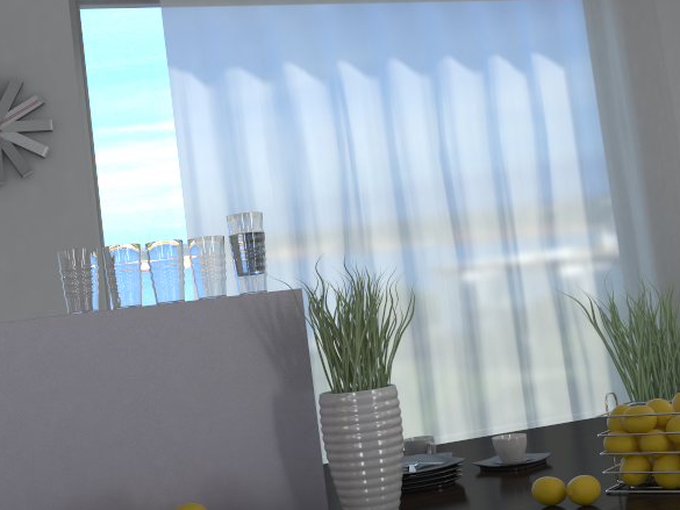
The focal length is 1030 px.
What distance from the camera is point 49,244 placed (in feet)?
15.3

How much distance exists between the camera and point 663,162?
5704 millimetres

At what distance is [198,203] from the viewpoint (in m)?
4.97

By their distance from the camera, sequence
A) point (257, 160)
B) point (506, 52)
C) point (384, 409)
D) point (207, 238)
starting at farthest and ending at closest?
point (506, 52)
point (257, 160)
point (207, 238)
point (384, 409)

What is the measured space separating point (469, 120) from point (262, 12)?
121cm

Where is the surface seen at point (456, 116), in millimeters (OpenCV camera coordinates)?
(614, -731, 5421)

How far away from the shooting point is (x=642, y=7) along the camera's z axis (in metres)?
5.76

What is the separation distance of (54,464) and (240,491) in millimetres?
338

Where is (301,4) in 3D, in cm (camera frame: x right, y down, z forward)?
(-19, -126, 517)

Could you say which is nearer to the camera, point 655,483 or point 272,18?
point 655,483

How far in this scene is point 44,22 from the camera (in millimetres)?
4742

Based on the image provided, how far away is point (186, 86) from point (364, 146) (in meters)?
0.94

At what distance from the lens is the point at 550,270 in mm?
5418

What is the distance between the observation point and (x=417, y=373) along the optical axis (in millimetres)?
5151

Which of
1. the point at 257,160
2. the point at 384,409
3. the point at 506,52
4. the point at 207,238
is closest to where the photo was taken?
the point at 384,409

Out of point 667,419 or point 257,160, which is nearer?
point 667,419

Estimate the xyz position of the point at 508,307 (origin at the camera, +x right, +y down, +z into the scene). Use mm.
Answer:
(873, 270, 5328)

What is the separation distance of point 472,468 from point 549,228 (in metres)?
3.26

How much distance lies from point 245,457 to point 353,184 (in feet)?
11.0

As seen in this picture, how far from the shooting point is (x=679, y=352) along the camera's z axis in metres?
5.02

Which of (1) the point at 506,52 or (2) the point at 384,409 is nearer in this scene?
(2) the point at 384,409

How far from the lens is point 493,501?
1957 millimetres

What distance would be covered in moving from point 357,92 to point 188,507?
3767 millimetres
